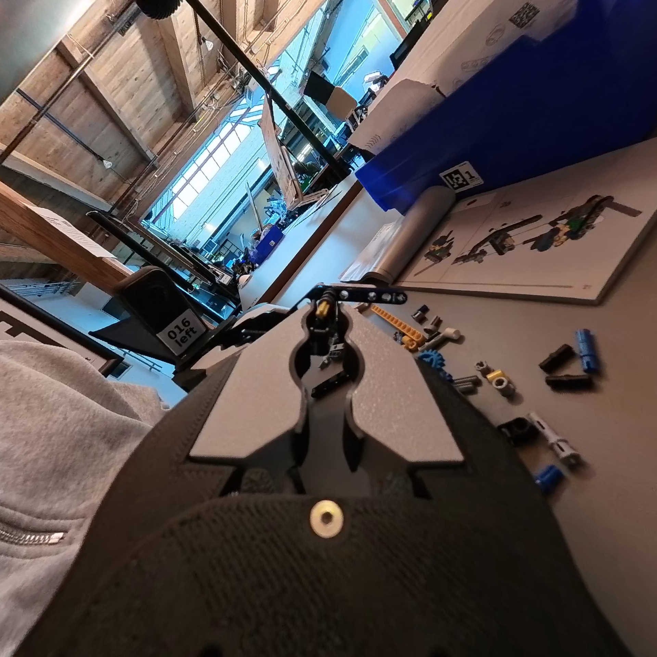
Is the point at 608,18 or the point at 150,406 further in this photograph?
the point at 150,406

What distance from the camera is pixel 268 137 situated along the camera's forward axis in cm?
136.2

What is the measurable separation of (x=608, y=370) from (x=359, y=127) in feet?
1.04

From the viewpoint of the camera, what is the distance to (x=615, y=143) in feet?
0.61

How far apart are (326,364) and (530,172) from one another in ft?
0.88

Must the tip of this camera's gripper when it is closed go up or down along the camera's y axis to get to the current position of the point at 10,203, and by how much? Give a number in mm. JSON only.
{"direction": "up", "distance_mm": 670}

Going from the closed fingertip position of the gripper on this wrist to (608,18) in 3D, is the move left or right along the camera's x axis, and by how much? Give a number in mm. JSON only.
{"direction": "right", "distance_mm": 146}

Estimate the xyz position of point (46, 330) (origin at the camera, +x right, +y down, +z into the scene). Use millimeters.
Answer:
(-657, 5, 641)

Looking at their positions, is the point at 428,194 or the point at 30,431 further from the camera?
the point at 428,194

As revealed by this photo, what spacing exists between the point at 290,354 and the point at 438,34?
266 millimetres

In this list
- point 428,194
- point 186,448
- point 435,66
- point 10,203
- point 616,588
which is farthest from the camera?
point 10,203

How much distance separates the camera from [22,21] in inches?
61.73

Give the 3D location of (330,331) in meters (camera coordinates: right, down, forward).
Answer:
(0.001, 0.002, 0.139)

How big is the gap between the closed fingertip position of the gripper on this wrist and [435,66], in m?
0.21

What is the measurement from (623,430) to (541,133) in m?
0.22

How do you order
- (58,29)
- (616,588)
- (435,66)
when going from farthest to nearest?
(58,29) > (435,66) > (616,588)

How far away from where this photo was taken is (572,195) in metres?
0.19

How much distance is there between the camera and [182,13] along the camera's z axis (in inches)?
140.09

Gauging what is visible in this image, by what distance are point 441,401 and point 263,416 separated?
5.0 cm

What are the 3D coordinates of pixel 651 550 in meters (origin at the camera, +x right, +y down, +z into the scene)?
(0.100, 0.069, 0.085)

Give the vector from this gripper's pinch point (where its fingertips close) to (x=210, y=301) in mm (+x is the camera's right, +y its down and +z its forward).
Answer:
(-1376, -298, 3056)

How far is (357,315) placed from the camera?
121 millimetres

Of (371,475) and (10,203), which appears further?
(10,203)

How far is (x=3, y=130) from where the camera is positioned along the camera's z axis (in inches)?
108.84

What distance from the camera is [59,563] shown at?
0.541ft

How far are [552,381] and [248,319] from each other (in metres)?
0.20

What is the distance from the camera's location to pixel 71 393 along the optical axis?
0.25 meters
